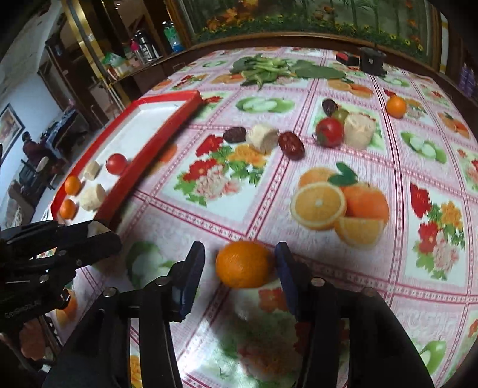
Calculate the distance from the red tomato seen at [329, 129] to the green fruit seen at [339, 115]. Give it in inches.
approx. 1.7 inches
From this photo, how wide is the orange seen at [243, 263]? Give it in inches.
approx. 1.4 inches
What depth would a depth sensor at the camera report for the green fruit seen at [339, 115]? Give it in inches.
approx. 6.6 inches
